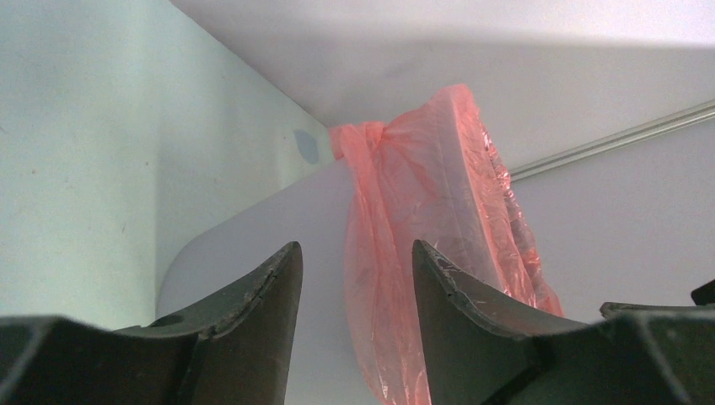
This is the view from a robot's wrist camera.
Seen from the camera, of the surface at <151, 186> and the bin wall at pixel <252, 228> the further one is the surface at <151, 186>.
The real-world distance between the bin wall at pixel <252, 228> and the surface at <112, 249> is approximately 0.113m.
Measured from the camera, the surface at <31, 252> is 0.235m away.
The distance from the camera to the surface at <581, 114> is 0.776m.
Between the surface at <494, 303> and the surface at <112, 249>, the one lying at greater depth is the surface at <112, 249>.
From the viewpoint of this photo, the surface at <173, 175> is 0.349m away.
